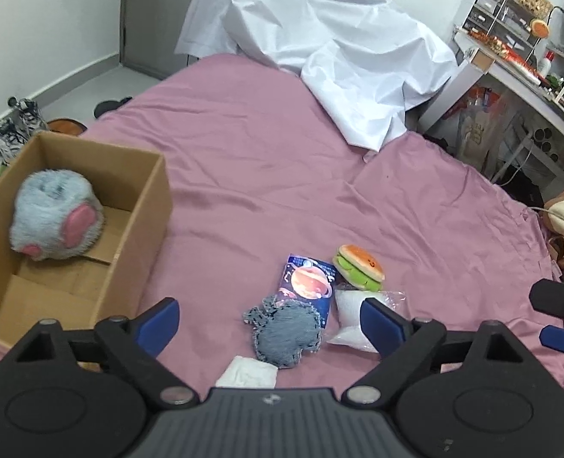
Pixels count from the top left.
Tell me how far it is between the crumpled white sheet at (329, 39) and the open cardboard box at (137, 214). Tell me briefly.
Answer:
About 24.9 in.
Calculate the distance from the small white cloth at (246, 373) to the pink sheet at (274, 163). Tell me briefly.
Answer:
Approximately 11.3 in.
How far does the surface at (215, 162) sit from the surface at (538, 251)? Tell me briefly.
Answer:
Roughly 24.8 in in a straight line.
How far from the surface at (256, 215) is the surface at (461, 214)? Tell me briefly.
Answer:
About 13.4 in, straight-line.
